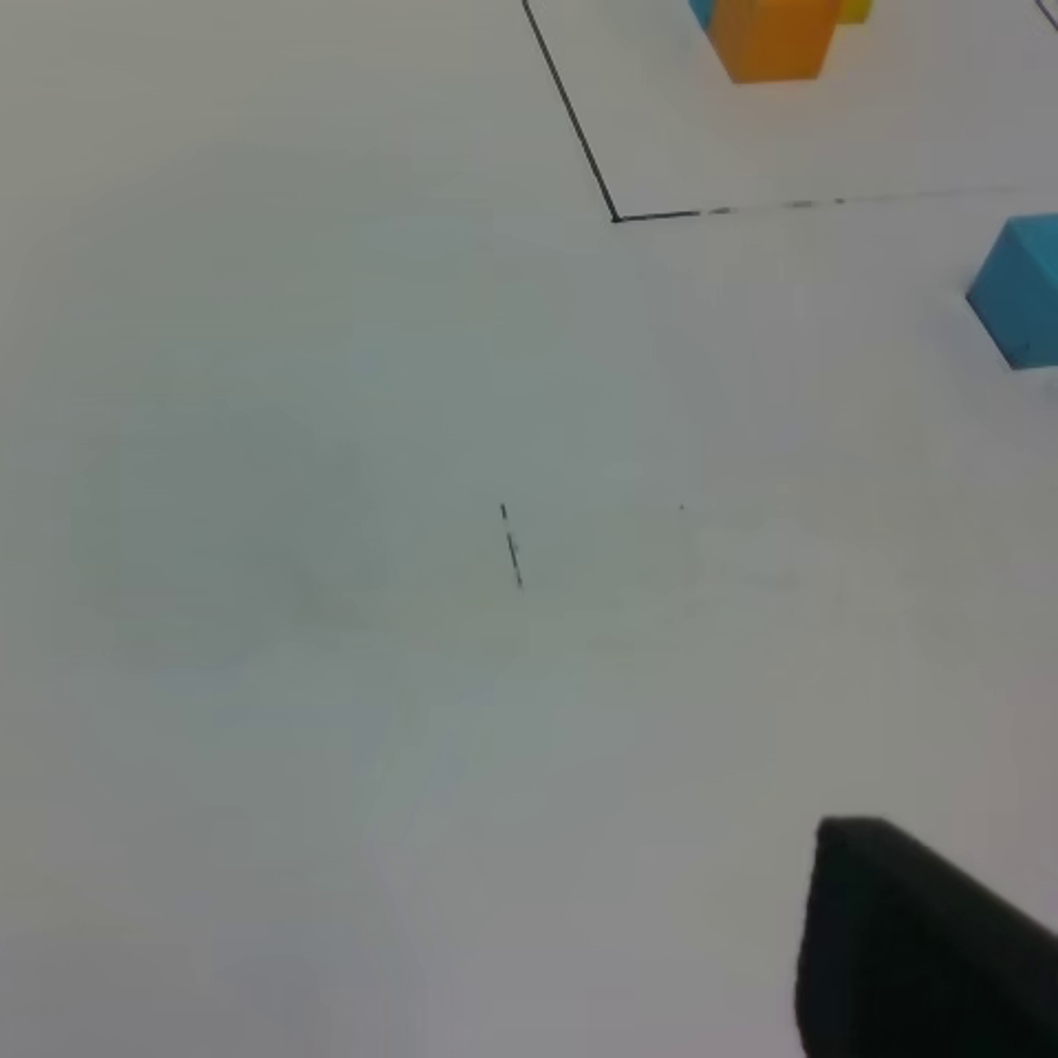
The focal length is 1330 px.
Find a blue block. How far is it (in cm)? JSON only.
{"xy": [1017, 287], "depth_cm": 48.6}
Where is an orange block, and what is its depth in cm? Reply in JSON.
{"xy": [765, 38], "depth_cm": 57.5}
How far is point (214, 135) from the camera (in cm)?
55.7
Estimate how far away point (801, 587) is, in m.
0.434
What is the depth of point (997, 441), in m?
0.474
